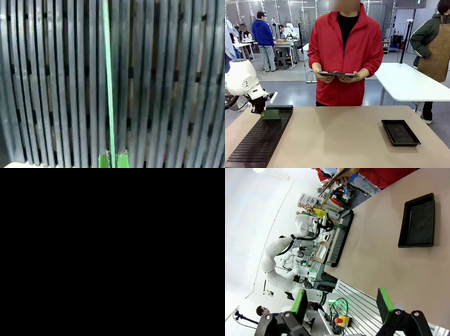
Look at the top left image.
What's the depth to the spot at pixel x=41, y=75 (millimetres)? No need to be exact. Spell it out.
Answer:
one hundred eighty-two millimetres
What's the depth to the spot at pixel x=13, y=156 (millimetres)? No need to be exact. Spell it out.
Answer:
two hundred twelve millimetres
What's the depth to the spot at pixel x=95, y=72 (millimetres)? No need to be exact. Spell it out.
Answer:
one hundred seventy-four millimetres
What's the depth to the spot at pixel x=99, y=118 (millimetres)? No need to be exact. Spell it out.
Answer:
one hundred eighty-four millimetres
What's the depth to the rack near x=205, y=72 (millimetres)? No need to be exact. Spell it out.
Answer:
one hundred sixty-one millimetres
What's the depth to the spot at pixel x=58, y=95 (millimetres)? No need to be exact. Spell it out.
Answer:
one hundred eighty-six millimetres
